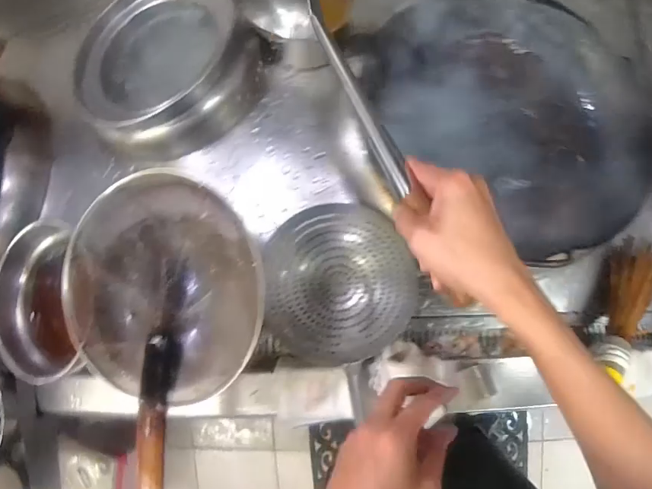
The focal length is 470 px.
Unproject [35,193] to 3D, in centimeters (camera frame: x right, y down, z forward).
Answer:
(-63.0, -14.0, 86.3)

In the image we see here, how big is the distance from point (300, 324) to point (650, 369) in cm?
59.6

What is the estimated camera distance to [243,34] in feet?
2.502

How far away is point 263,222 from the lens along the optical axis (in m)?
0.831

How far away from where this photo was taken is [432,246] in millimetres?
351

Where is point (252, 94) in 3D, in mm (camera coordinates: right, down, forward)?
(-138, -266, 798)

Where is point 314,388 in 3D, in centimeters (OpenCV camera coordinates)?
(-2.0, 21.7, 69.2)

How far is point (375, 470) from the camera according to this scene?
1.000 ft

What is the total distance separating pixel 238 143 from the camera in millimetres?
855

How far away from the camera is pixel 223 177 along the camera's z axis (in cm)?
84.8

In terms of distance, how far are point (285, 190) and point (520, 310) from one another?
0.573 m

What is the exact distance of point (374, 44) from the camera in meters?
0.702

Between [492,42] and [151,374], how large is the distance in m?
0.719

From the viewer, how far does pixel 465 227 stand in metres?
0.347

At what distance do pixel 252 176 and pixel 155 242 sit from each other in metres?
0.273

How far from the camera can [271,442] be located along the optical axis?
4.897ft
